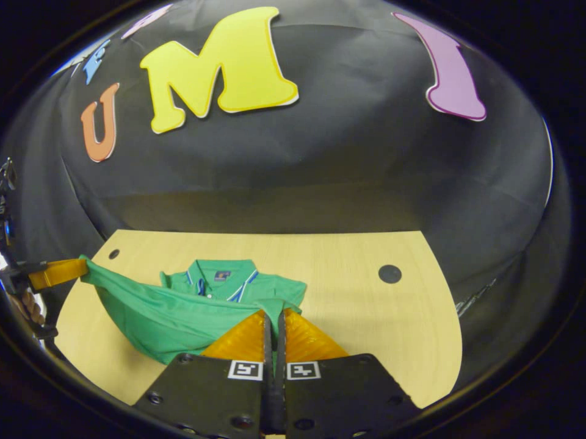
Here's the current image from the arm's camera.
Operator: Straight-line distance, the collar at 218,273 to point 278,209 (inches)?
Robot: Approx. 8.4 inches.
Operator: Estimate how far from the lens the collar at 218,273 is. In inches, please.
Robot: Approx. 15.9 inches.
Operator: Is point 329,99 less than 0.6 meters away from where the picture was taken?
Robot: Yes.
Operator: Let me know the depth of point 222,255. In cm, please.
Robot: Approx. 45.7 centimeters.
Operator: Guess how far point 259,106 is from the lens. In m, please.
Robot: Approx. 0.277 meters.
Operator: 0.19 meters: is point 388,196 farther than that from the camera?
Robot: Yes.
